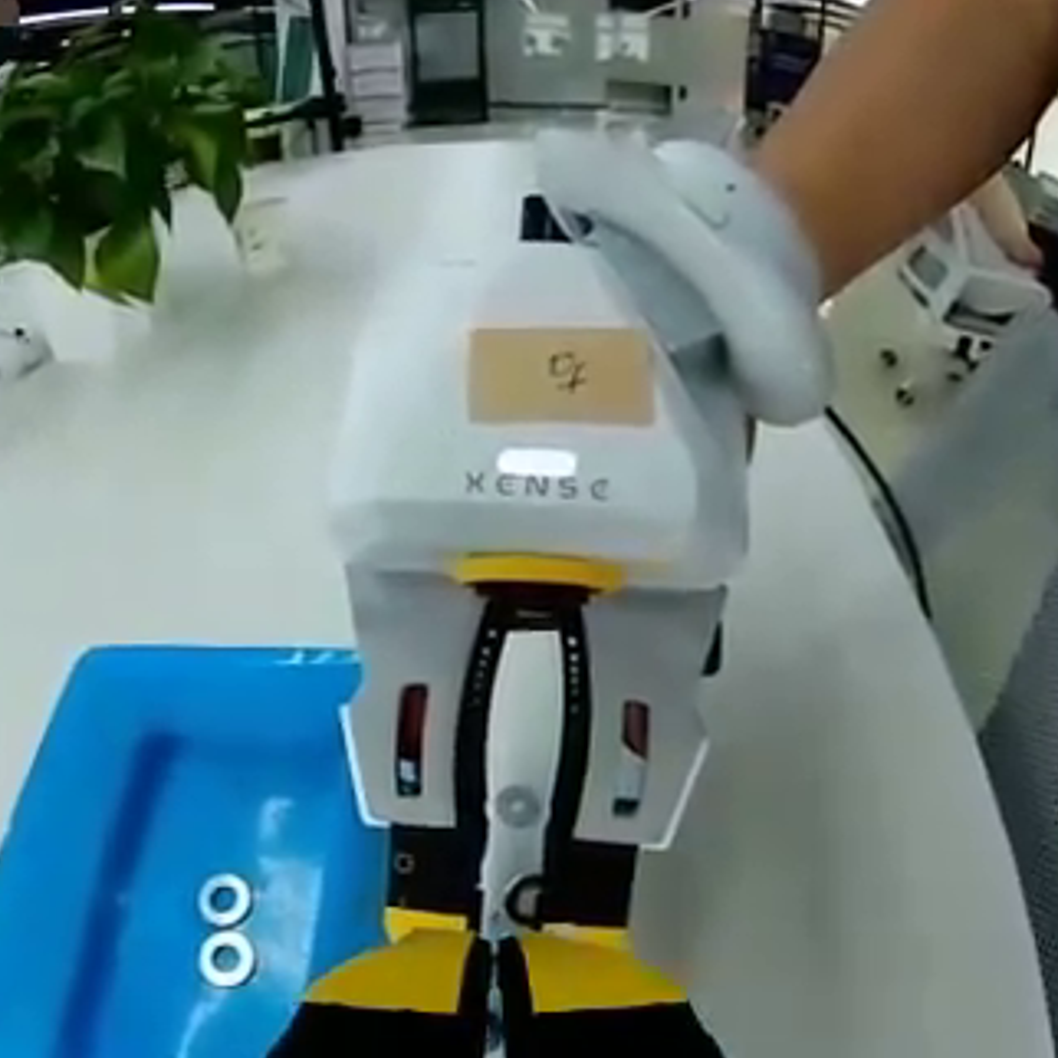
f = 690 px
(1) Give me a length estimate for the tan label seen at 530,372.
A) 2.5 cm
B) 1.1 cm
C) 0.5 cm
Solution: A
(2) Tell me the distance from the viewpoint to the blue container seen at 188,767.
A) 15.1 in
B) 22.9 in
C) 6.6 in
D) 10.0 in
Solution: D
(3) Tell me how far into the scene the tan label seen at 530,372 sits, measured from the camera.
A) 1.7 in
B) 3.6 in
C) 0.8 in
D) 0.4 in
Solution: B
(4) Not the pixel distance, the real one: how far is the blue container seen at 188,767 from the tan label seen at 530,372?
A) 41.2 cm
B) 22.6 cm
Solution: B
